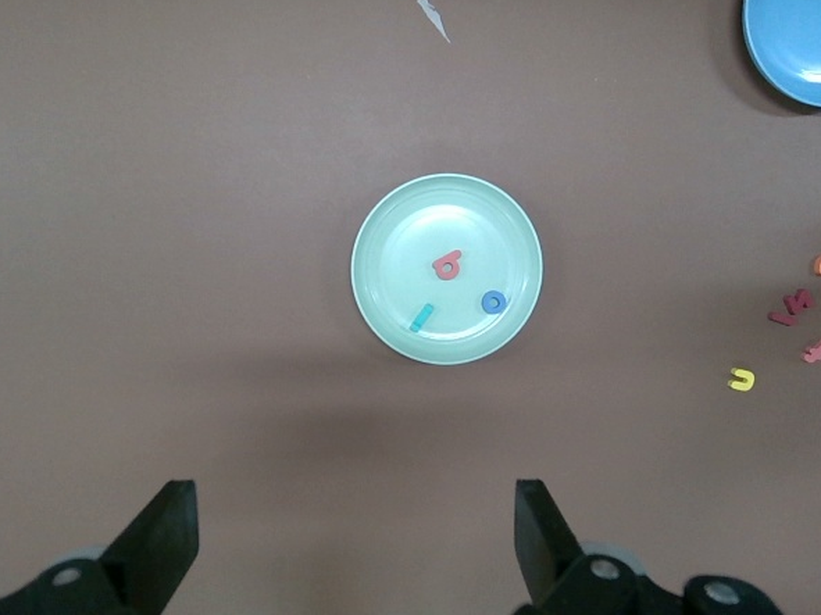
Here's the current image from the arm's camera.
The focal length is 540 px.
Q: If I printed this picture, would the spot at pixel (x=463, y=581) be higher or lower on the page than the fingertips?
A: lower
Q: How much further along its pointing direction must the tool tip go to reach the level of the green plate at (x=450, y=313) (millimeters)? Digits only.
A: 417
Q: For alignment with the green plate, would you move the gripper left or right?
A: right
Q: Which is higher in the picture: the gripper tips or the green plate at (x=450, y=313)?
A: the green plate at (x=450, y=313)
